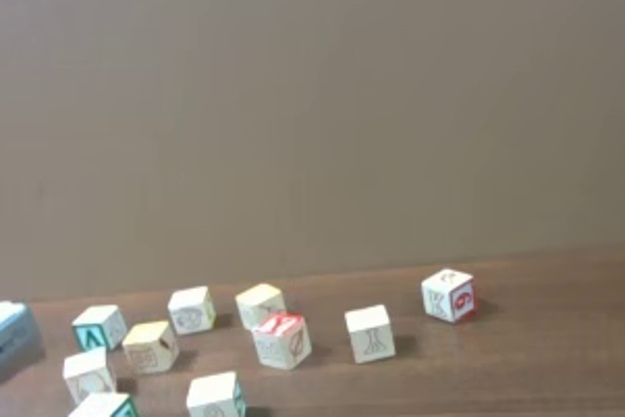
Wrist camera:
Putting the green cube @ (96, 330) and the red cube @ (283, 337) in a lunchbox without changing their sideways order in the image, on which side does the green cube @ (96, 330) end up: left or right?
left

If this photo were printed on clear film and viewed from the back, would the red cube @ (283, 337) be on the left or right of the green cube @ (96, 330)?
left

